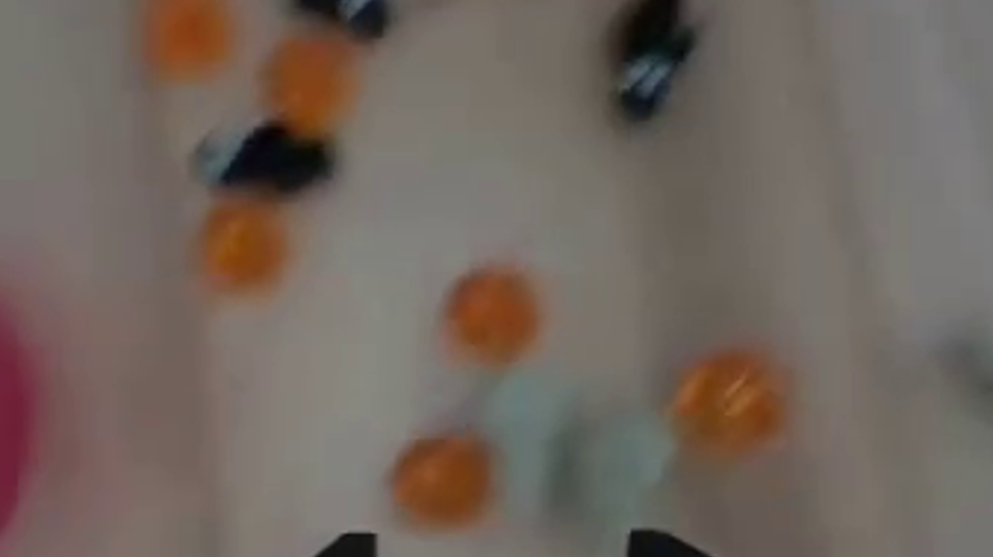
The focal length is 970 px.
Can I get the width of the small orange pumpkin bead at column 496, row 319, in m?
=> 0.023 metres
how wide would u say the orange Halloween decoration at column 732, row 393 is
Answer in m.
=> 0.025 metres
